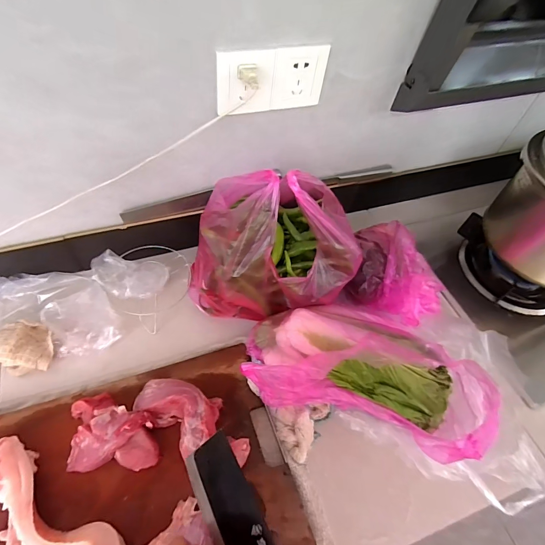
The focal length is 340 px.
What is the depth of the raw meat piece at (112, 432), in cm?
48.5
